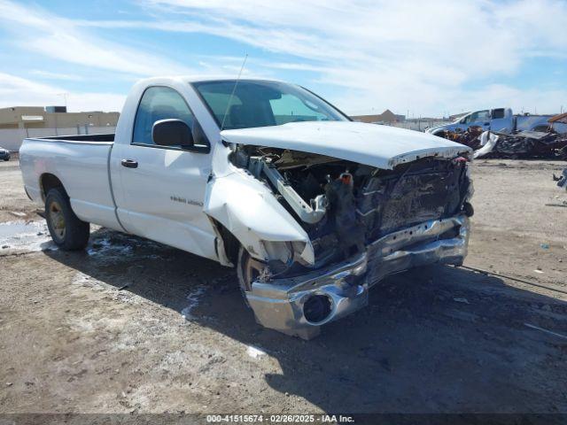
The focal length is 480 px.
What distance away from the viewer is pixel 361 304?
3.21 meters

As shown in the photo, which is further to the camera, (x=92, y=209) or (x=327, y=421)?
(x=92, y=209)

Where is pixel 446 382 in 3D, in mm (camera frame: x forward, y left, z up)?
(3000, -1008, -1052)

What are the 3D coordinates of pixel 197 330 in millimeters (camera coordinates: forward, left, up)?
(3812, 680, -932)

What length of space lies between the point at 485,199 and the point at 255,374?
23.6 feet

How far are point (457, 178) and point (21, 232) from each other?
645 centimetres

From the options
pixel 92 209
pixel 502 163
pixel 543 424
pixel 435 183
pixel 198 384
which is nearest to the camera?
pixel 543 424

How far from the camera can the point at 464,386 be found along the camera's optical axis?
116 inches

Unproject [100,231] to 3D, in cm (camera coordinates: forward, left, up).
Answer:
(730, 276, -29)

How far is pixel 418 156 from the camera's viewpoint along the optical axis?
10.7 ft

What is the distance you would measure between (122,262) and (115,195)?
107 cm

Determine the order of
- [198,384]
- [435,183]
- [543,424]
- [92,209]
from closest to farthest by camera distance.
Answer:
[543,424] < [198,384] < [435,183] < [92,209]

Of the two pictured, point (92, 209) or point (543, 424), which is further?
point (92, 209)

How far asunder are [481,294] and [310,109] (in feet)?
7.94

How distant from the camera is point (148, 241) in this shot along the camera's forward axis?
6.56m

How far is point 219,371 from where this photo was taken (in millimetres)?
3230

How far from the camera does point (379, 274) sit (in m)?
3.43

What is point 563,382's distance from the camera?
297 centimetres

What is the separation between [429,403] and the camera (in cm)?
279

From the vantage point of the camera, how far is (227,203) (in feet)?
10.9

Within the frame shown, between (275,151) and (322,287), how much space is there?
115cm

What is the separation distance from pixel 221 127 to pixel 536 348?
9.43 feet
